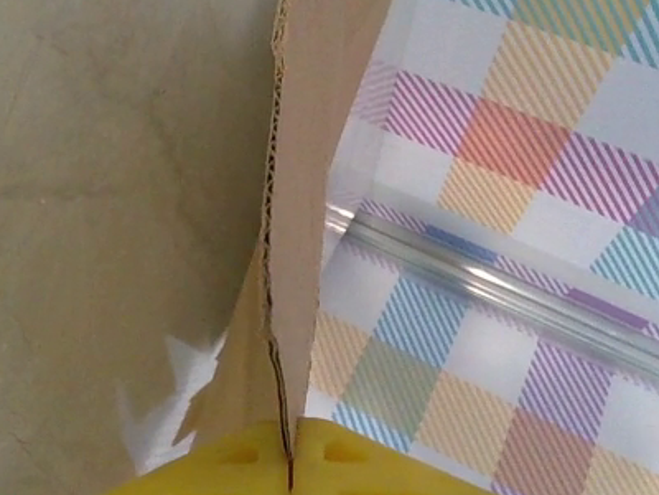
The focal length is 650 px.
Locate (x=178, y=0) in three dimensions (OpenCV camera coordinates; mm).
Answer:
(-46, -76, 192)

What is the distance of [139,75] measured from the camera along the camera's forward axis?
190 millimetres

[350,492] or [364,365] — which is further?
[364,365]

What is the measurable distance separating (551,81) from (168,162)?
1.361ft

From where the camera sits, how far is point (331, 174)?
20.65 inches

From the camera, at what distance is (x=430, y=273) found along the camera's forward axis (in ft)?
2.62

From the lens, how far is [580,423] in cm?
73.6

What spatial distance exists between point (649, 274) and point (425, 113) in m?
0.29

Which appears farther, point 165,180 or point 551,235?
point 551,235

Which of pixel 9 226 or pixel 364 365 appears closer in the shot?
pixel 9 226

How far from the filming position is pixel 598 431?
0.73 meters

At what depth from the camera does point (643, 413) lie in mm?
750

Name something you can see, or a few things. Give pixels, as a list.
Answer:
- sheet (307, 127)

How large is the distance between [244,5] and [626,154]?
450 millimetres

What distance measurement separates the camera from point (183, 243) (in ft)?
0.93

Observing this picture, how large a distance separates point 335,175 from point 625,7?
24.9 centimetres

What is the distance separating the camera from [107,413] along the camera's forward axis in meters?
0.29

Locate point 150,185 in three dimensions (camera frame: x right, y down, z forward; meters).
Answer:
(-0.065, -0.022, 0.230)
